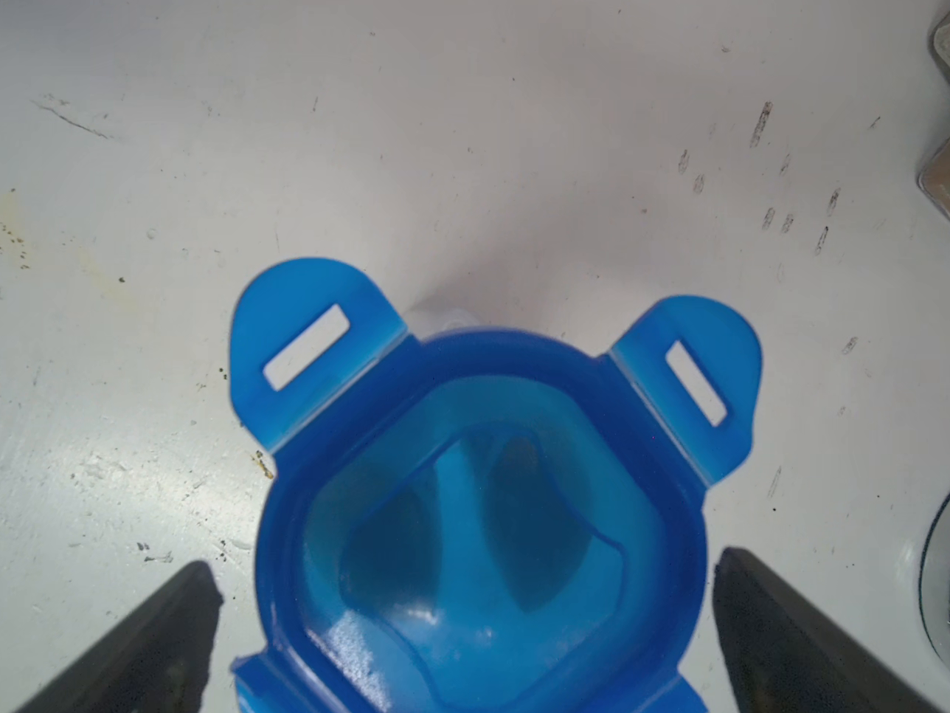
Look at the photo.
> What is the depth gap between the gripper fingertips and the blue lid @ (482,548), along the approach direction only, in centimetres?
Around 0.9 centimeters.
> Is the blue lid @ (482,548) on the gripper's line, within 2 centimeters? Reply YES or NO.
YES.
